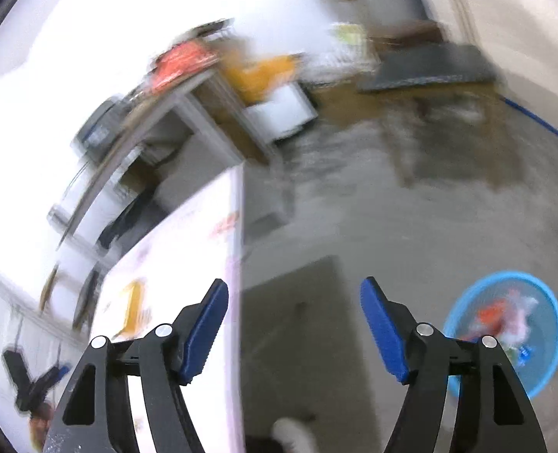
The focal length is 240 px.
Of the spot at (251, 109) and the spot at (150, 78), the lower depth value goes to the spot at (150, 78).
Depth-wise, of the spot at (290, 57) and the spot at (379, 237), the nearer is the spot at (379, 237).
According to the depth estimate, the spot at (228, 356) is 20 centimetres from the camera.
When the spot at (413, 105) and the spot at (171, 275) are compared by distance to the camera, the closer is the spot at (171, 275).
